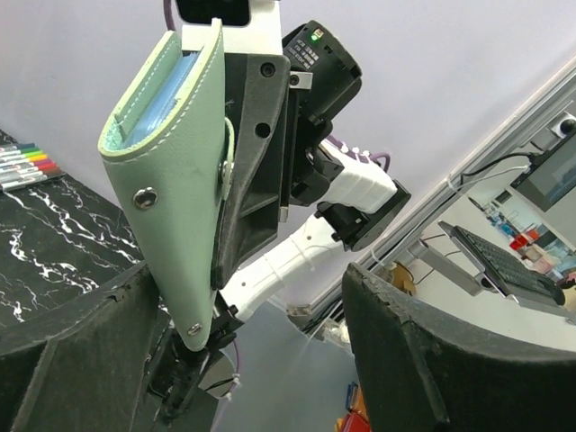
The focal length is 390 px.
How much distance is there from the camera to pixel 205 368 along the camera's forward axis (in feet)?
2.040

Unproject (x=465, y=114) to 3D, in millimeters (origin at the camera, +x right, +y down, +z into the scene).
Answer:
(315, -181, 721)

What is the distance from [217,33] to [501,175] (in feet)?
1.969

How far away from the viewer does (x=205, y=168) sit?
4.85 inches

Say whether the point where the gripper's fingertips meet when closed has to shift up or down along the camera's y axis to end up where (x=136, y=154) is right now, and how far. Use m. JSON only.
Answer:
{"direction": "up", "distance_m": 0.034}

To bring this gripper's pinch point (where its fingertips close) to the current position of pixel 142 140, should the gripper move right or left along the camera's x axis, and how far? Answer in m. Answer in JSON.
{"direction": "left", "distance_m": 0.019}

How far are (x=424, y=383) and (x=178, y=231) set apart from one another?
7.3 cm

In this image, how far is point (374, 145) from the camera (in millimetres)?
754

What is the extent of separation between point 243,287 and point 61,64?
55.9 centimetres

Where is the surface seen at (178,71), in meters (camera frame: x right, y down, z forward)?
(-0.036, -0.047, 0.125)

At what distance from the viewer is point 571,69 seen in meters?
0.664

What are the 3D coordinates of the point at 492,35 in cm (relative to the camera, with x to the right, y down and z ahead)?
(33.3, -29.5, 66.3)

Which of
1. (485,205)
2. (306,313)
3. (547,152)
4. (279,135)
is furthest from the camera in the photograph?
(485,205)

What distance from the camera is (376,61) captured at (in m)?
0.689

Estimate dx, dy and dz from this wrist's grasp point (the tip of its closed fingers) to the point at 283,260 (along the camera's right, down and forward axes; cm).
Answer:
(0.7, 4.8, 43.9)

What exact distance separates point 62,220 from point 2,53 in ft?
1.176

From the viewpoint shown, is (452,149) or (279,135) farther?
(452,149)

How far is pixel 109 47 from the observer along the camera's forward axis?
0.692 metres

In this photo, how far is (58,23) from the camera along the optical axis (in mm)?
680

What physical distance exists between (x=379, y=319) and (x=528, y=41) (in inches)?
28.99

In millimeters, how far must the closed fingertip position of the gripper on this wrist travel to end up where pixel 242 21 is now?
144

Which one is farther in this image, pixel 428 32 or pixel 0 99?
pixel 0 99

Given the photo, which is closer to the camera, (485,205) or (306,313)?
(306,313)

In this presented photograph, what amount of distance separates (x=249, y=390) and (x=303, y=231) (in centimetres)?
31.2

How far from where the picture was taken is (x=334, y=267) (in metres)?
0.888

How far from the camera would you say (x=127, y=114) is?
0.100 metres

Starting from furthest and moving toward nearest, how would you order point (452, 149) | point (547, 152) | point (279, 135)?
point (452, 149) → point (547, 152) → point (279, 135)
